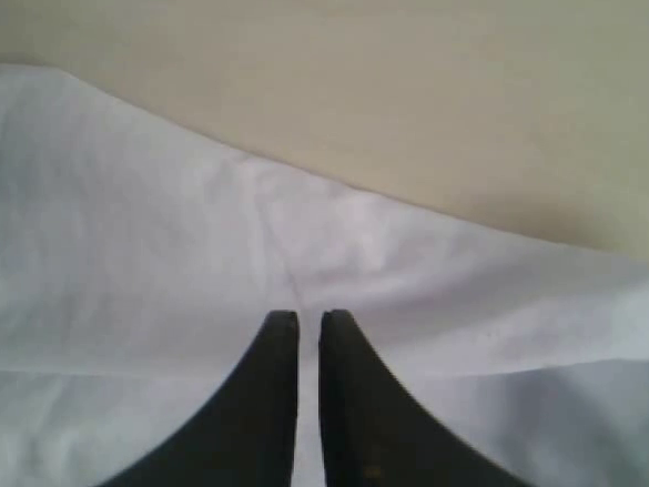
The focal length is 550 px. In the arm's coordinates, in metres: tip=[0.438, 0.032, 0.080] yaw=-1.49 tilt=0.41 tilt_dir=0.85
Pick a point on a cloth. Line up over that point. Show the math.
Cloth: at (128, 247)
Going straight down, the gripper lands at: (376, 265)
Error right in the picture: about -0.112 m
Error up in the picture: about 0.000 m
Picture right, in the arm's axes = (cos(yaw), sin(yaw)) = (cos(-1.49), sin(-1.49)) = (0.081, -0.997)
Picture up, in the arm's axes = (-sin(yaw), cos(yaw)) = (0.997, 0.081)
Move = error right * picture right + error up * picture up = -0.112 * (0.081, -0.997) + 0.000 * (0.997, 0.081) = (-0.009, 0.112) m
Goal = tip + move = (0.438, 0.032) + (-0.009, 0.112) = (0.429, 0.144) m
Length of the move = sqrt((-0.009)^2 + 0.112^2) = 0.112 m
Lined up to begin with (within 0.02 m)? 0.112 >= 0.02, so no
